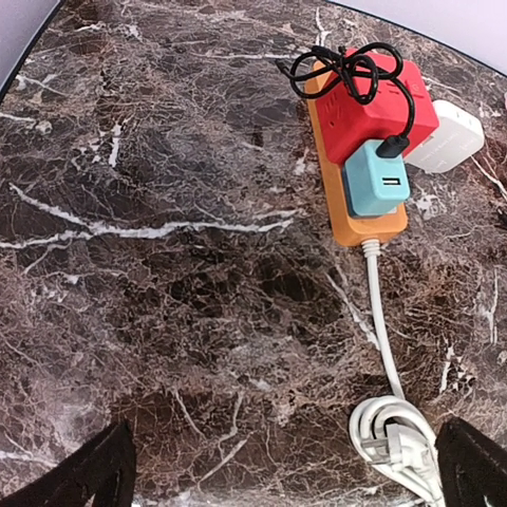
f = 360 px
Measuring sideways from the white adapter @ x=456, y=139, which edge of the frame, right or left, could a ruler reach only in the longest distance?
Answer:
left
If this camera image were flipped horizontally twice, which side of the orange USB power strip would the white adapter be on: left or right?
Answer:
right
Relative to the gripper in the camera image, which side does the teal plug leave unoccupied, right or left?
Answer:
left
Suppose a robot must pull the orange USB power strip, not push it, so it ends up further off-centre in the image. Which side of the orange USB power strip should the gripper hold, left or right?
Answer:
right
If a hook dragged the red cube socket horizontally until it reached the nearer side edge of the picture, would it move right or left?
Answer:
right
